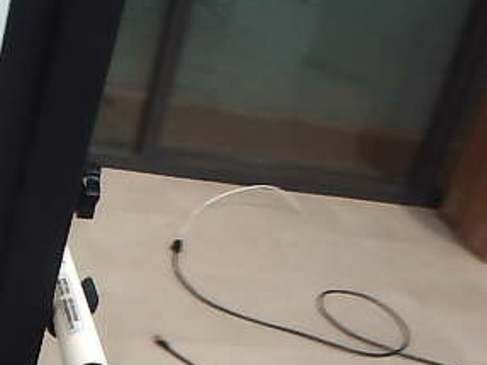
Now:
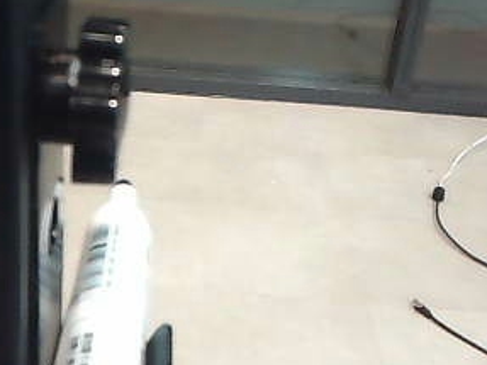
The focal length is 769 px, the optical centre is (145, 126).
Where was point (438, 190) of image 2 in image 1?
[176, 243]
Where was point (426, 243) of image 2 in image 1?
[166, 287]
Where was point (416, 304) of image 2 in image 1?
[157, 339]
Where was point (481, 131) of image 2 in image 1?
[211, 193]
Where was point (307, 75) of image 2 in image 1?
hidden
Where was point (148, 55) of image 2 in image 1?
out of view
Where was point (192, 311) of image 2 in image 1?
out of view
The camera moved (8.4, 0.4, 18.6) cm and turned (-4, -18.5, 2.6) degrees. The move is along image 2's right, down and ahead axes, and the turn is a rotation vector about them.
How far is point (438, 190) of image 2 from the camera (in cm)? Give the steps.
Same point in image 1: (176, 243)
Lens distortion: small
Without the rotation = (176, 243) rotated by (4, 18.5, -2.6) degrees = (440, 187)
Parallax in y = 187 − 190 = -3 px, too small to triangulate
Depth by eye ≈ 186.5 cm
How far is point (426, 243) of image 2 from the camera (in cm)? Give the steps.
Same point in image 1: (166, 287)
Lens distortion: small
Without the rotation = (166, 287) rotated by (4, 18.5, -2.6) degrees = (431, 233)
Parallax in y = 233 − 243 = -10 px
Pixels from centre = 233 − 126 = 107 px
Depth = (focal length × move down − pixels from centre × move ahead) ÷ parallax = (769 × 0.4 − 107 × 18.6) ÷ (-10) = (307.6 − 1990.2) ÷ (-10) = -1682.6 ÷ (-10) = 168.3 cm
